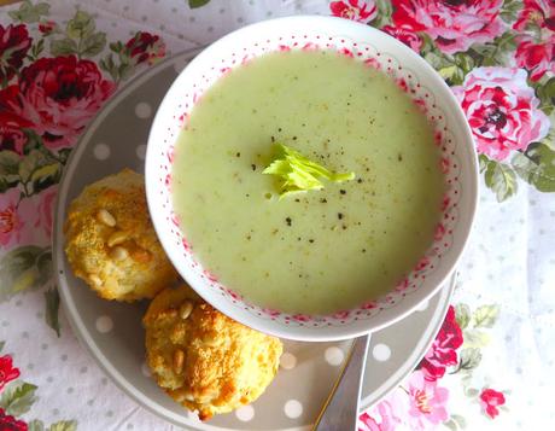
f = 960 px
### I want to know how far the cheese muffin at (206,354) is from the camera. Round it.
About 45 centimeters.

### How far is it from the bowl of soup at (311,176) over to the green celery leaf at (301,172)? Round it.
About 1 centimeter.

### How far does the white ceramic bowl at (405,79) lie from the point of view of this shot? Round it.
About 45 centimeters.

